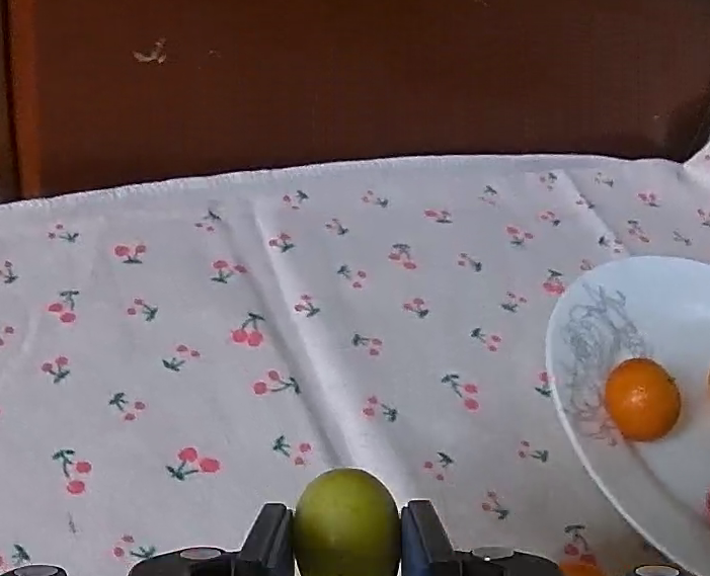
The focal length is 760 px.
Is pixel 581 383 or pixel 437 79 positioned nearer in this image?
pixel 581 383

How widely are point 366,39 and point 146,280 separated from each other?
0.514 ft

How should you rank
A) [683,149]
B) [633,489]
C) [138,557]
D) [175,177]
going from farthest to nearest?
[683,149]
[175,177]
[633,489]
[138,557]

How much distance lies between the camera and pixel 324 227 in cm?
36.2

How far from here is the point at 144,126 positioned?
0.347 metres

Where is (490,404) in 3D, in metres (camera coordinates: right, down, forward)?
(0.055, 0.047, 0.303)

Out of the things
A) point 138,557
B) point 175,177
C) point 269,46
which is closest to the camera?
point 138,557

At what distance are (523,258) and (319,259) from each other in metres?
0.107

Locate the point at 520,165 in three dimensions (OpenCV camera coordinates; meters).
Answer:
(0.097, -0.073, 0.435)

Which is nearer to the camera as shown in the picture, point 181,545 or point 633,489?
point 181,545

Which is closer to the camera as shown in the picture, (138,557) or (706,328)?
(138,557)

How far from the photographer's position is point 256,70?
349 millimetres

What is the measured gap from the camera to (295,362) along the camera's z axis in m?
0.299

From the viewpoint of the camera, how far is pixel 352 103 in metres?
0.383

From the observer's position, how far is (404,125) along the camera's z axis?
0.404 metres

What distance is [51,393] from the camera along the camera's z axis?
0.873 ft

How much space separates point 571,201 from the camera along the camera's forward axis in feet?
1.394

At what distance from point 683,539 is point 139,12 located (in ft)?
1.013

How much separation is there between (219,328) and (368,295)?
0.227ft

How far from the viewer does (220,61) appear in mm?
338

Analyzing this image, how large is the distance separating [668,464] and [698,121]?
11.67 inches

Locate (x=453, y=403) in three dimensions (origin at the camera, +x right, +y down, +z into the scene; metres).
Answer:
(0.039, 0.046, 0.299)

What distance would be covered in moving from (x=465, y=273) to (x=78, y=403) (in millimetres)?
188
